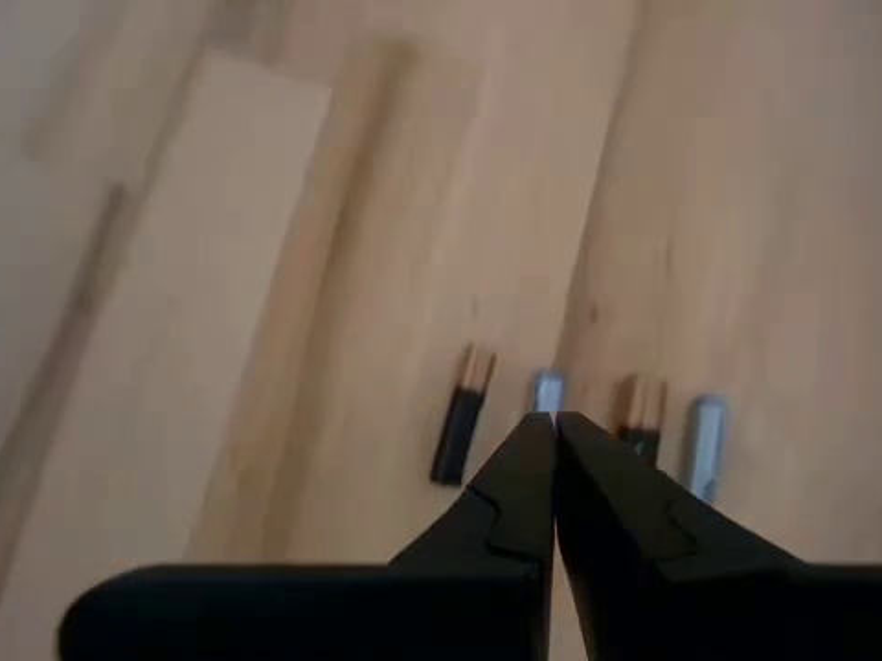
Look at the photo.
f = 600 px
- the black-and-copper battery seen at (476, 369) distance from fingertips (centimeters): 8.2
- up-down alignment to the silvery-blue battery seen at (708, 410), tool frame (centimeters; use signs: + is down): 3.6
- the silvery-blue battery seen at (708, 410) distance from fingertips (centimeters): 10.8
